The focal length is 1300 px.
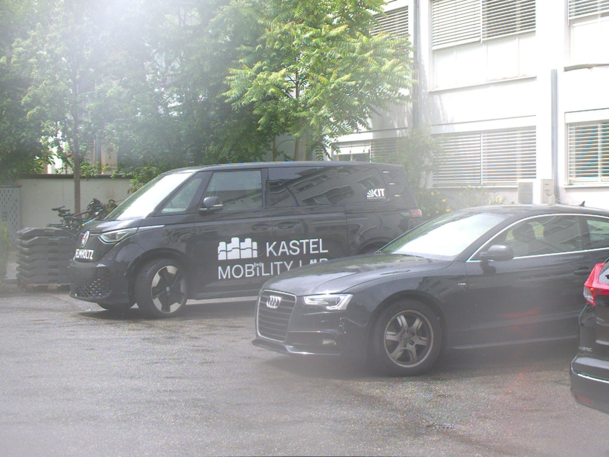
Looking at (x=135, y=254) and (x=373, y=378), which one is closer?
(x=373, y=378)

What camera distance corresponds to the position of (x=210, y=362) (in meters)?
11.8

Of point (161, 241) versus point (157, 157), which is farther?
point (157, 157)

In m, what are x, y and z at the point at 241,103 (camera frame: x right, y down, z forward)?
(-1.39, -2.77, 29.00)

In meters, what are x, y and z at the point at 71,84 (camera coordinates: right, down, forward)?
(-4.80, -2.95, 26.89)

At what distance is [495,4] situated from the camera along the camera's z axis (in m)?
27.9

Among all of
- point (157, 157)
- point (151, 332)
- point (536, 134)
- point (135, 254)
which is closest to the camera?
point (151, 332)

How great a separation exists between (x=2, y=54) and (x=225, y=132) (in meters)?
6.38

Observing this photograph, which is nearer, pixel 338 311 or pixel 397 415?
pixel 397 415

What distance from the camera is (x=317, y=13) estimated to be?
28643 mm

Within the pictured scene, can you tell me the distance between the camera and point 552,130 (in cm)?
2590

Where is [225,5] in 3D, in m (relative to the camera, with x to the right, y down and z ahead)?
(-1.77, -4.92, 29.05)

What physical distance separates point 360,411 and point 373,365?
1527 mm

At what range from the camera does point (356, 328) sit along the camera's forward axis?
34.5 ft

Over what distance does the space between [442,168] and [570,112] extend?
3137 millimetres

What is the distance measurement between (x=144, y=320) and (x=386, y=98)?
12.6 meters

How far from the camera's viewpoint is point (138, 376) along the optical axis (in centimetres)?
1069

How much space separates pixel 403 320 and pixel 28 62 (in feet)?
61.1

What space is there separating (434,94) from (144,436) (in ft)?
74.2

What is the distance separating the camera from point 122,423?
28.2ft

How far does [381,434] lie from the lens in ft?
28.1

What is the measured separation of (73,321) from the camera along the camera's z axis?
51.0 feet

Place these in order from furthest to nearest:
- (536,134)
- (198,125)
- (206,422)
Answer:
1. (198,125)
2. (536,134)
3. (206,422)
